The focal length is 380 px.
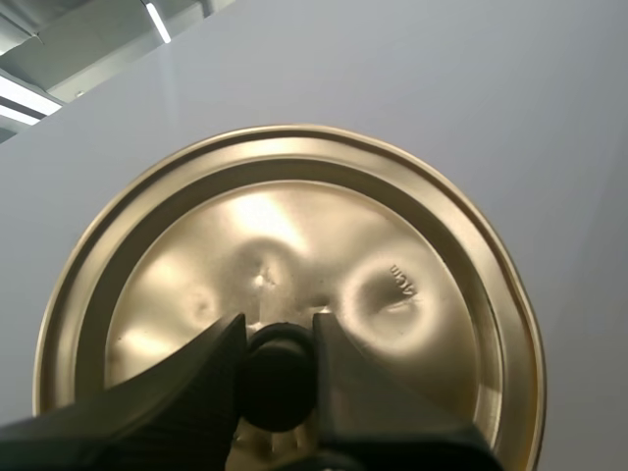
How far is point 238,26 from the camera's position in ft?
1.227

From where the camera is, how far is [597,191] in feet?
1.465

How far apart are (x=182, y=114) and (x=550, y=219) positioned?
421mm

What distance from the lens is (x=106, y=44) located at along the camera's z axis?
1.308m

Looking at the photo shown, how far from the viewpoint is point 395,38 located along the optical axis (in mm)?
394

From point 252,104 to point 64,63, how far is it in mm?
1311

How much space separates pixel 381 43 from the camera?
39.2 centimetres

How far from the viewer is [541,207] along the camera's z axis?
1.430 feet

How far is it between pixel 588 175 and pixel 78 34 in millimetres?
1559

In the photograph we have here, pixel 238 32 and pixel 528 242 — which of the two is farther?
pixel 528 242

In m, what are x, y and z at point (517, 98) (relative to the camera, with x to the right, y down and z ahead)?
(0.217, -0.151, 0.418)

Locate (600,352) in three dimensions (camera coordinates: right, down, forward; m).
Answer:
(0.351, 0.149, 0.474)

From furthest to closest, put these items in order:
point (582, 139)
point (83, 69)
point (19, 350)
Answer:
point (83, 69) → point (582, 139) → point (19, 350)

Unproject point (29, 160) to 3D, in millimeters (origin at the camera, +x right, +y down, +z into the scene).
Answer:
(-271, -69, 351)

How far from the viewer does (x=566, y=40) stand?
42.2 cm

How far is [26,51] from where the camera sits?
4.215ft

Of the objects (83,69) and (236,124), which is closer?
(236,124)

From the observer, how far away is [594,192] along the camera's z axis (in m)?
0.446

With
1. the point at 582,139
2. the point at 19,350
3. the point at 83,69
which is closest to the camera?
the point at 19,350

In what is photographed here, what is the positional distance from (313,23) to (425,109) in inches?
5.69

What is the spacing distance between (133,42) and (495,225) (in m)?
1.393

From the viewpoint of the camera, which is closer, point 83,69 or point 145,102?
point 145,102

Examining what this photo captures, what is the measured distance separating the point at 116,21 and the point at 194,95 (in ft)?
4.109
